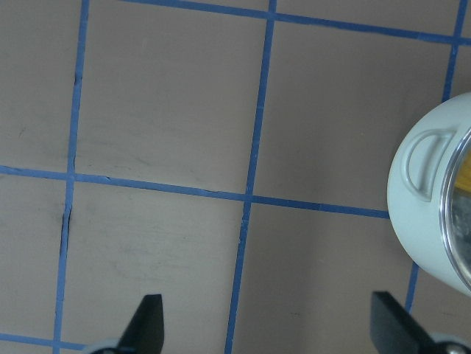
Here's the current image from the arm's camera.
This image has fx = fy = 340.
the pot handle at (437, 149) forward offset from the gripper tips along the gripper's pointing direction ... 19 centimetres.
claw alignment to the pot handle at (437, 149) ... 19 centimetres right; 7 centimetres up.
